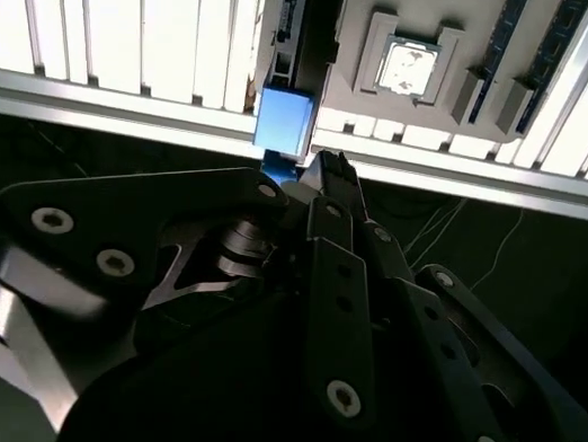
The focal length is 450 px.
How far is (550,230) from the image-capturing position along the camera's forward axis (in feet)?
4.686

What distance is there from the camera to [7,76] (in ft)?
1.086

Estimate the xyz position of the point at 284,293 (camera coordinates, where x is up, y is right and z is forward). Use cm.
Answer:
(-1.5, -0.2, 9.2)

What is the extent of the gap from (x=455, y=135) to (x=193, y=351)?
0.326 metres

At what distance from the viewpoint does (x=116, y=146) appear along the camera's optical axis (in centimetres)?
126.4

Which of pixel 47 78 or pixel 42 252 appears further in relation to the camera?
pixel 47 78

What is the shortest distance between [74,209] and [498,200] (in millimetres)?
372

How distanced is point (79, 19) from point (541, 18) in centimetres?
31.7

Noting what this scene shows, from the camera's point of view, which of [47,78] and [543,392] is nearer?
[543,392]

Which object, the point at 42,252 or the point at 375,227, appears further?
the point at 375,227

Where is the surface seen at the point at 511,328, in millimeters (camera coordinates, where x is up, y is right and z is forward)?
(-410, 831, 1690)

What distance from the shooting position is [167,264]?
9.8 cm

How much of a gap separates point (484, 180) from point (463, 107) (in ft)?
0.297

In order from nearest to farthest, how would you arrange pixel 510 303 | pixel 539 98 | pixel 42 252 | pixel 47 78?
pixel 42 252 → pixel 539 98 → pixel 47 78 → pixel 510 303

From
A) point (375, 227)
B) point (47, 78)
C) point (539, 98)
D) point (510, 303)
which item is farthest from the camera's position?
point (510, 303)

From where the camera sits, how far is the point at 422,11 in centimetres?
29.1

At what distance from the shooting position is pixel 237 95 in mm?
337

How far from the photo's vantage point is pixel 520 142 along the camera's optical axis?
35.1 centimetres

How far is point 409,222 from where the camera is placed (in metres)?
1.407

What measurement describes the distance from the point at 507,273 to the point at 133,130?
148.4 cm

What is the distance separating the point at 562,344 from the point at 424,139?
1.771 metres

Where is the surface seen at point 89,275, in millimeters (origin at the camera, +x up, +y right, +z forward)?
(-8, -31, 68)

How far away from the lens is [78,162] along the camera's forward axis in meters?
1.295
